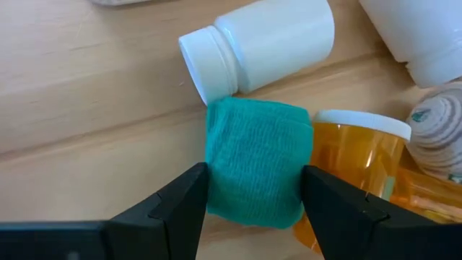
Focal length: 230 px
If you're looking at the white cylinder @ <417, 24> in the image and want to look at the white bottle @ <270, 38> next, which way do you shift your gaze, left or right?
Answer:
left
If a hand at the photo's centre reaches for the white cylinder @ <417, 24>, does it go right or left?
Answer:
right
